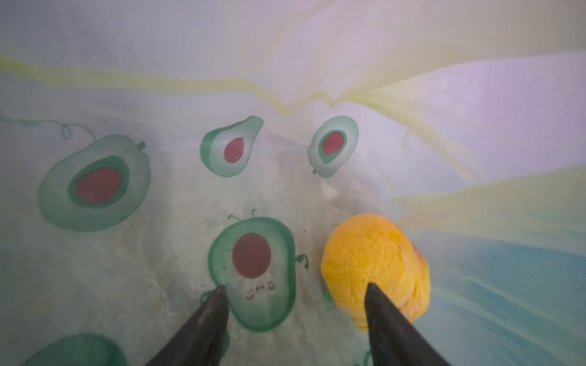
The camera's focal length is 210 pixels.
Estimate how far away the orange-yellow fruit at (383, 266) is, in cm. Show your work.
True size ≈ 5.5 cm
Edges: (339, 306), (411, 242)
Apparent size = √((411 - 339)² + (306 - 242)²) = 96 px
Distance from the camera = focal length × true size / apparent size = 210 × 5.5 / 96 = 12.0 cm
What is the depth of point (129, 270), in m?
0.111
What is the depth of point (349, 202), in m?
0.202
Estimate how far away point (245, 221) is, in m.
0.150
